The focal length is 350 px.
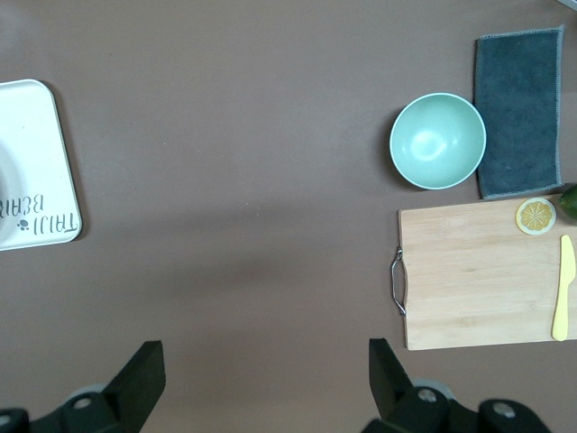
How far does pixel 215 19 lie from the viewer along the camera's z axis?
1.735 feet

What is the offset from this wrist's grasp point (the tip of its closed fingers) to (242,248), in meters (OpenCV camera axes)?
(-0.068, -0.009, 0.414)

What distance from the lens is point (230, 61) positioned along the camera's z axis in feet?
1.76

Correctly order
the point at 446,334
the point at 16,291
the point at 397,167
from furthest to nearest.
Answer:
1. the point at 16,291
2. the point at 446,334
3. the point at 397,167

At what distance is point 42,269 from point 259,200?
40.1 cm

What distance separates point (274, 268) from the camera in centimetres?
58.0

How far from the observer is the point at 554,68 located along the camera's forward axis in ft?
1.68

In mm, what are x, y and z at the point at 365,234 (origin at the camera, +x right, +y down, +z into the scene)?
(121, 26, 564)

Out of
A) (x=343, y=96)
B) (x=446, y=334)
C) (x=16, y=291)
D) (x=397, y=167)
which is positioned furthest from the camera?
(x=16, y=291)

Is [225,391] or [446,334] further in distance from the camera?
[225,391]

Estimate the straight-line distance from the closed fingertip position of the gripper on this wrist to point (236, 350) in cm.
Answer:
48.0

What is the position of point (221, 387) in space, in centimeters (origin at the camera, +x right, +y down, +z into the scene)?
(-12.3, 30.1, 61.7)

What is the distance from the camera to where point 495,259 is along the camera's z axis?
1.796 ft

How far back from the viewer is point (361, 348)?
1.939ft

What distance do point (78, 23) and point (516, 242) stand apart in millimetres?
766

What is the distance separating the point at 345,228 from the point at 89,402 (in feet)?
1.60

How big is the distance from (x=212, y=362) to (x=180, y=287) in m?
0.14

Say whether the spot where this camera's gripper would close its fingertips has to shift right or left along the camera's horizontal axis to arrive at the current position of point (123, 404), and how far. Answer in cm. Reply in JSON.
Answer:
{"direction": "left", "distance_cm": 4.4}

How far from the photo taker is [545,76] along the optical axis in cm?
51.3

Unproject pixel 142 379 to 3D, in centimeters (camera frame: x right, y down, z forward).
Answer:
(-5.4, 5.9, 12.7)

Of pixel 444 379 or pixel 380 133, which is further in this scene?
pixel 444 379

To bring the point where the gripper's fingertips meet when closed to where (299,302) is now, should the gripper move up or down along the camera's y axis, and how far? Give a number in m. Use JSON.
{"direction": "down", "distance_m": 0.082}

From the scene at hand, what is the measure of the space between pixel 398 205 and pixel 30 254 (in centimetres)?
63.1

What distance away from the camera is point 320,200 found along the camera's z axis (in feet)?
1.84

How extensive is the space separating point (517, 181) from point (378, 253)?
240 mm

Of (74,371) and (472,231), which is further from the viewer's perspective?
(74,371)

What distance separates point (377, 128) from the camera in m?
0.54
